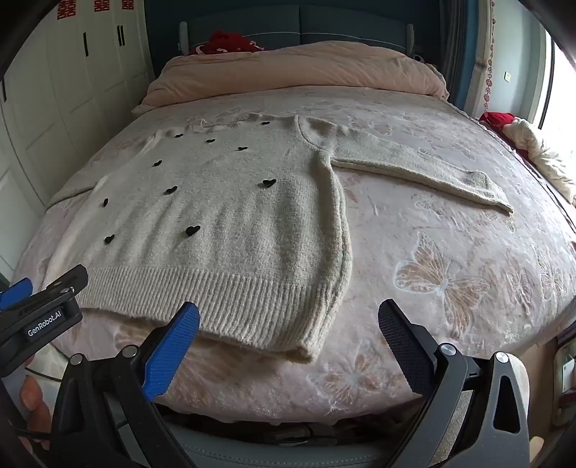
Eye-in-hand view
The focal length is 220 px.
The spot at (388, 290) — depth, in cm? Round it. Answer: 20
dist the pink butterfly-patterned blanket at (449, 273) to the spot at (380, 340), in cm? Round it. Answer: 12
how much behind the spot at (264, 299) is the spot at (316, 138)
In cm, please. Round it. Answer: 22
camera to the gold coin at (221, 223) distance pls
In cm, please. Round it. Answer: not found
